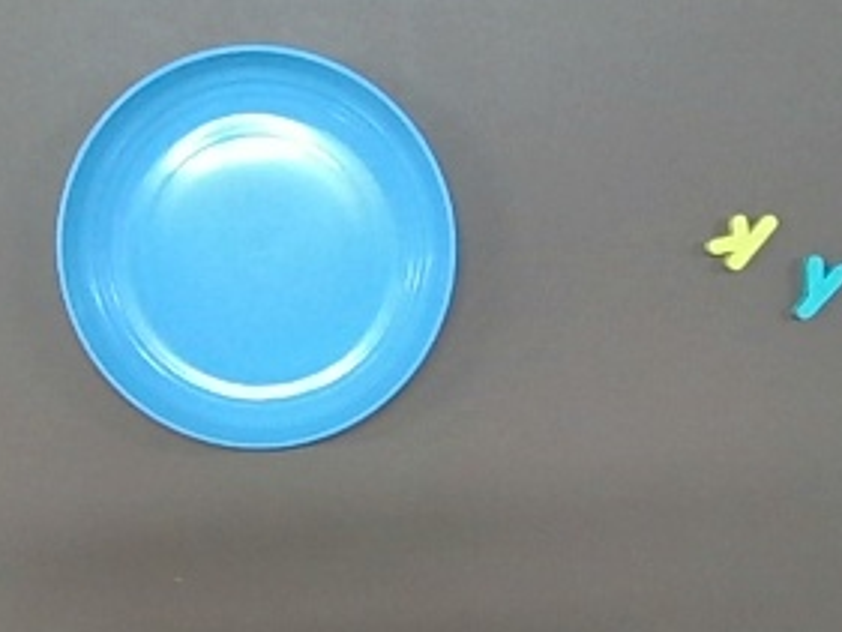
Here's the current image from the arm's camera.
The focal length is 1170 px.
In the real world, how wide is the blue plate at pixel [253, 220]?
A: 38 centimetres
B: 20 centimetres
B
